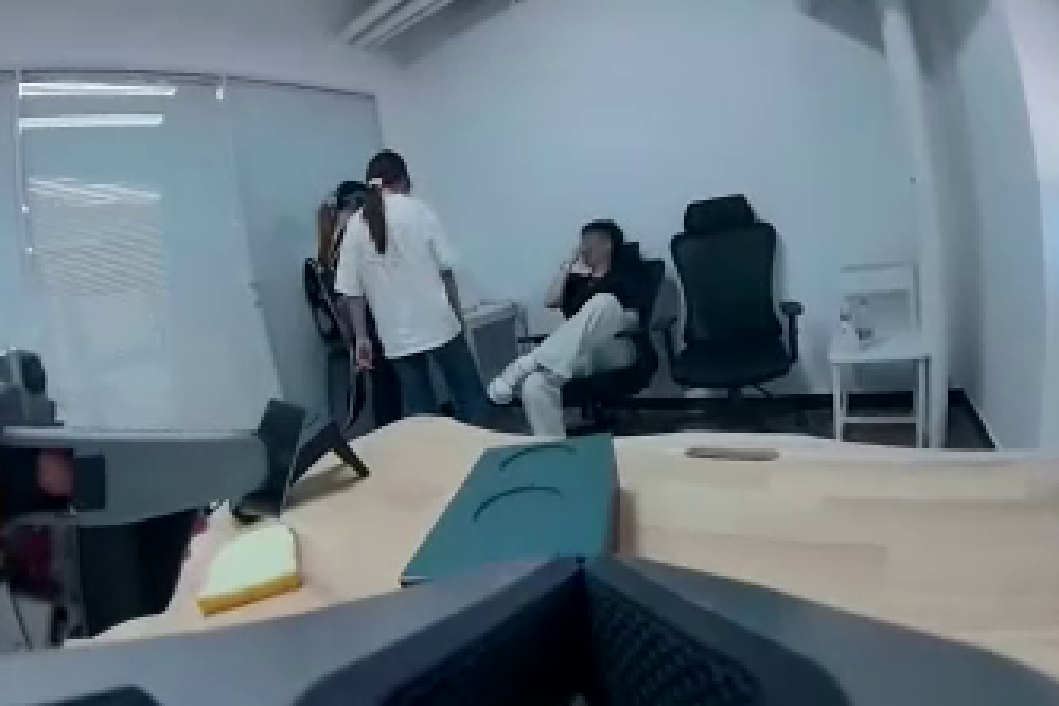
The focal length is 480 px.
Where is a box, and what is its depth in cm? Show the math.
Position in the image: (523, 500)
Opposite edges: (437, 519), (617, 491)
Apparent size = sqrt((617 - 437)^2 + (519 - 491)^2) = 182 px
Physical size: about 16.0 cm
Depth = focal length * physical size / apparent size = 480 * 16.0 / 182 = 42.2 cm
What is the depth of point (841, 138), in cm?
207.1
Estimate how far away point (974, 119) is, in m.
1.355
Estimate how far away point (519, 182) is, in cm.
292.9
